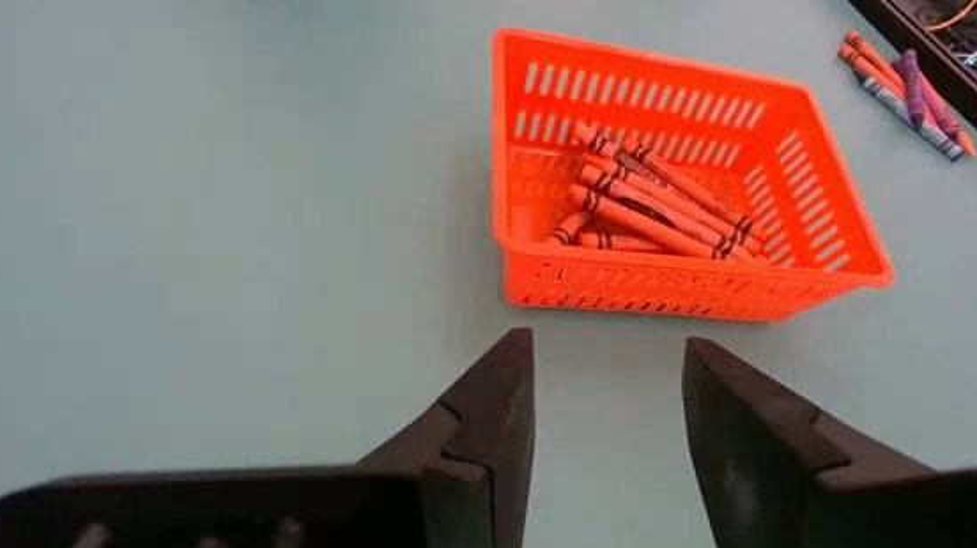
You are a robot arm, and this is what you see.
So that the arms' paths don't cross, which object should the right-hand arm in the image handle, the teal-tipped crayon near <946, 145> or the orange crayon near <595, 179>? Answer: The teal-tipped crayon.
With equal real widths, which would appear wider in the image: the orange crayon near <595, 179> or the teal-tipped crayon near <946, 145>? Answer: The orange crayon.
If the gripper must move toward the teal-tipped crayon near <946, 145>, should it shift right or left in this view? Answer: Right.
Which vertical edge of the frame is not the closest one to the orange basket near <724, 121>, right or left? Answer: Left.
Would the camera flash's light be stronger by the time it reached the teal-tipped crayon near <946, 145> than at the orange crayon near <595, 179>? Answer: No.
